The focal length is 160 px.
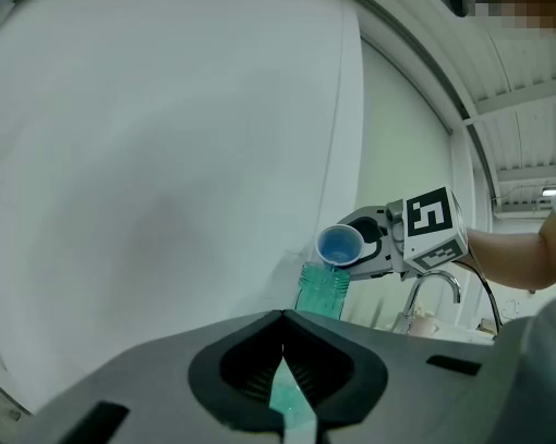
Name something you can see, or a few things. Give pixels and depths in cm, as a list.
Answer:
- cup (341,244): 26.8 cm
- jar (321,290): 17.9 cm

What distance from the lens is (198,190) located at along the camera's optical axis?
0.853ft

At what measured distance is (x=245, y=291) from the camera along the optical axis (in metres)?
0.28

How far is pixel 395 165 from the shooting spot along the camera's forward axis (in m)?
0.66

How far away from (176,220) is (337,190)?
0.32 m

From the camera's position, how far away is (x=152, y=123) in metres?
0.23

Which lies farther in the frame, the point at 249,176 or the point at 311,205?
the point at 311,205

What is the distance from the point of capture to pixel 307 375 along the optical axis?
68 millimetres

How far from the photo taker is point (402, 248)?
0.18m

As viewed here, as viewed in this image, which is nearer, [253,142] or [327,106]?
[253,142]

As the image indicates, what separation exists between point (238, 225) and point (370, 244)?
0.23 m

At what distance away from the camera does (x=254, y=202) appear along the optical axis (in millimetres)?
290

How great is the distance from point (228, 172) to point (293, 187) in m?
0.12

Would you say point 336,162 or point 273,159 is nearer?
point 273,159

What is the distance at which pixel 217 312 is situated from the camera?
0.856 ft

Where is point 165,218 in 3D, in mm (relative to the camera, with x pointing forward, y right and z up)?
(241, -185, 8)

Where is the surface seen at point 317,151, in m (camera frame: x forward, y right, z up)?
(0.337, 0.085, 0.153)

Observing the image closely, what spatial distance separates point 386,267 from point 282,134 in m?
0.30
